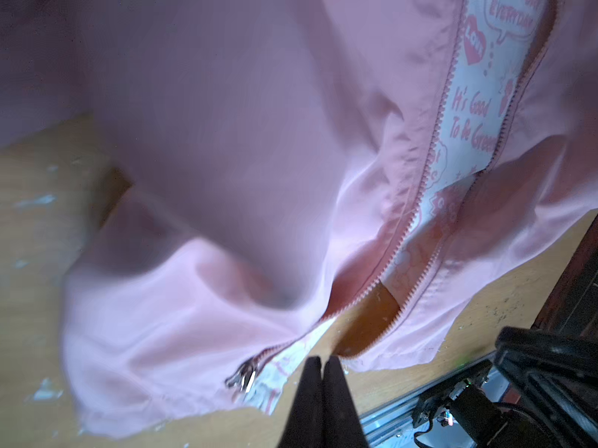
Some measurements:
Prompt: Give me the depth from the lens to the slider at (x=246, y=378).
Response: 18.9 cm.

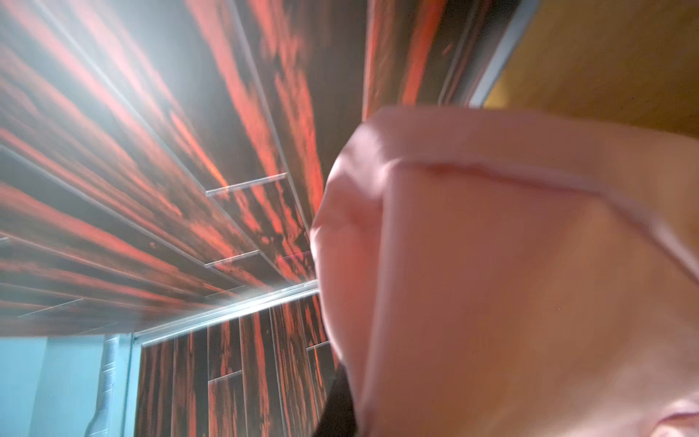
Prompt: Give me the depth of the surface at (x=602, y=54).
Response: 18.7 cm.

